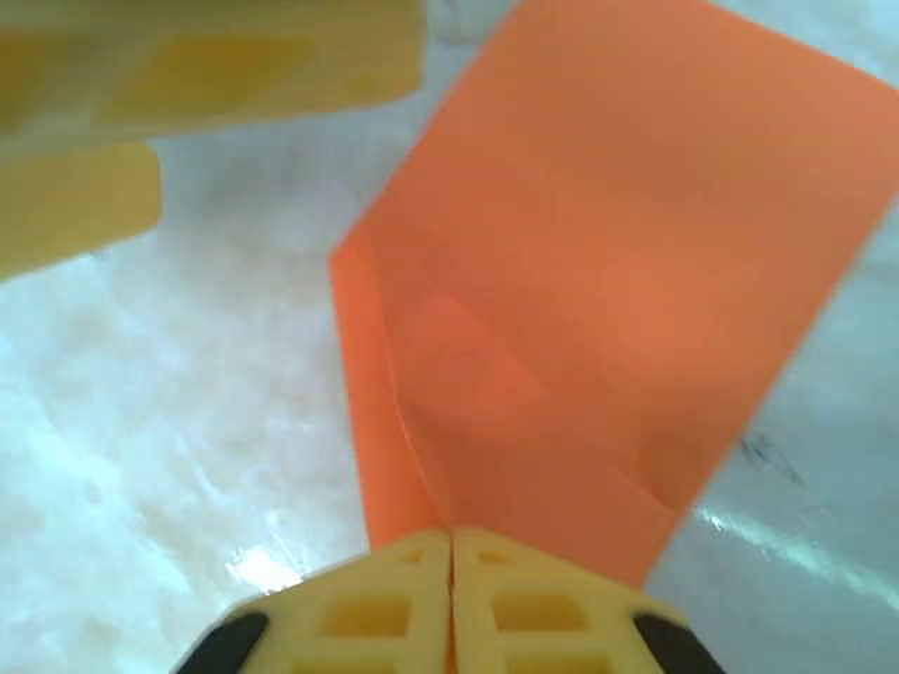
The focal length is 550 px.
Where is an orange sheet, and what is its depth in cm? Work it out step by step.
Location: (585, 277)
Edge pixels: (404, 166), (758, 399)
Size in the image = √((758 - 404)² + (399 - 166)²) = 424 px
True size ≈ 10.0 cm
Distance = focal length · true size / size in the image = 550 · 10.0 / 424 = 13.0 cm
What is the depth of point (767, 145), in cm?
12.5
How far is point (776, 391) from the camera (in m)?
0.120
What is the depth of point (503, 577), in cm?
7.1
